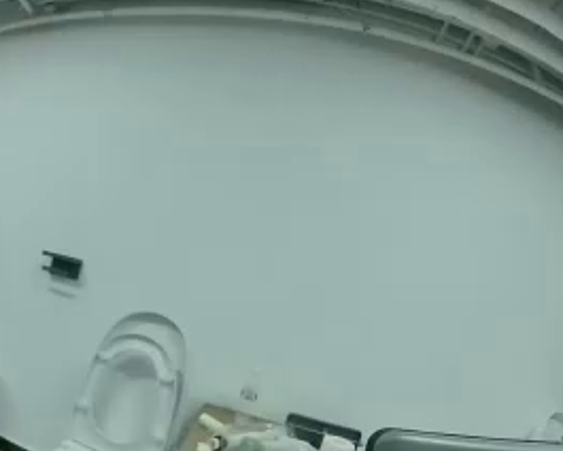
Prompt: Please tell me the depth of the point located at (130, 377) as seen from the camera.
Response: Approximately 0.90 m.

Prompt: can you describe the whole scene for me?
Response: most of the view is a big, plain pale surface with a slight green-grey tint, and there's some pale framework of bars or pipes along the top. a white rounded piece that looks like a toilet seat sits at the lower left, with a small black item above it. along the bottom edge there's a jumble of things, including something tan, some whitish pieces and a couple of dark items.

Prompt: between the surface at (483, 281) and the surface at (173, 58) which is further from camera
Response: The surface at (173, 58).

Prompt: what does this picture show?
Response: it shows a wide, mostly bare pale surface with a few white, black and tan objects around the lower part and some framework at the top.

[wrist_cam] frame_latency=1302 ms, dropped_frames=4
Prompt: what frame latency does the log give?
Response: the log gives a frame latency of 1302 ms.

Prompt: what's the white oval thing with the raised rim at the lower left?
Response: it looks a lot like a toilet seat, though i can't be sure that's what it is.

